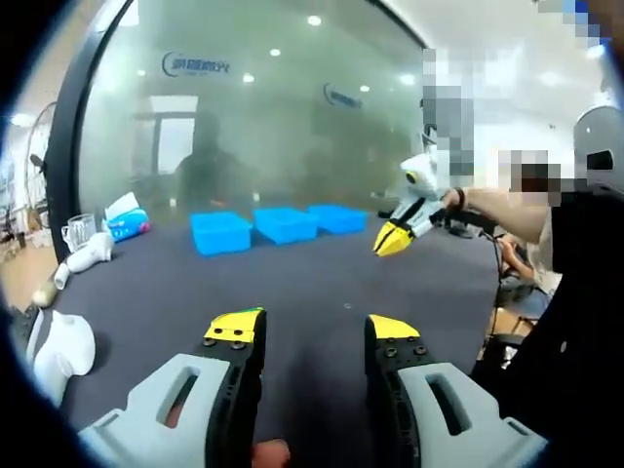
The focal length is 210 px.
Query: Depth of pixel x=265, y=201 from the viewer? Use mm.
Result: 716 millimeters
Query: Seen from the camera, which is farther off, pixel x=325, y=114 or pixel x=406, y=331?
Result: pixel x=325, y=114
Query: Tell me the distance between the camera and pixel x=329, y=316. Use mm.
Result: 231 millimeters
Query: Estimate how far pixel x=265, y=201 lies from pixel x=406, y=331 in the physical scene. Use mm.
Result: 689 millimeters
Query: is the camera less than 100 millimeters away from pixel x=162, y=311
Write 1 for yes and 0 for no.
Result: 0
Query: Tell me the depth offset from pixel x=438, y=293 to pixel x=347, y=179. Use mm.
Result: 645 millimeters
Query: Could you work out the distance between pixel x=162, y=311 and pixel x=347, y=179? Use mm.
Result: 868 millimeters
Query: Pixel x=325, y=114 and pixel x=329, y=316: distance? Use mm.
Result: 780 millimeters
